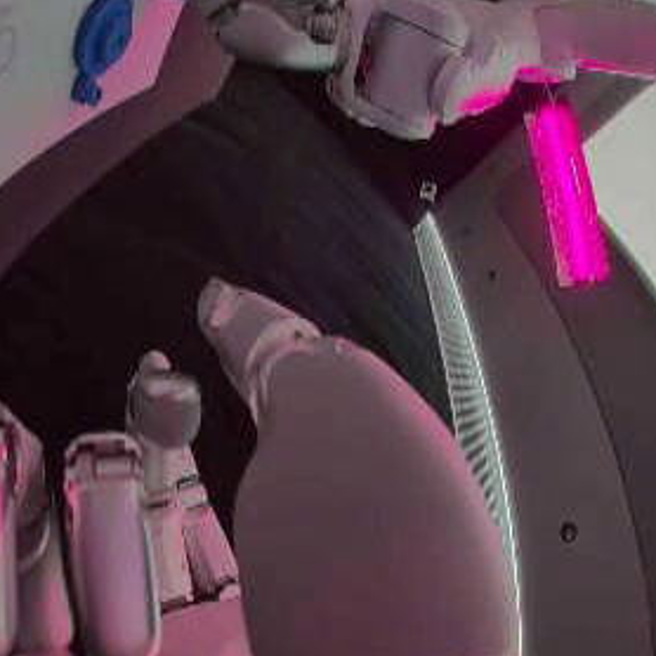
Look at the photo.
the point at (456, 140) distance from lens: 270.6 cm
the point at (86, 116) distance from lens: 22.1 cm
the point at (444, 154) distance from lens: 279.5 cm
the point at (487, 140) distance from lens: 263.7 cm
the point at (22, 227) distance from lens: 20.4 cm
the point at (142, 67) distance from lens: 27.5 cm
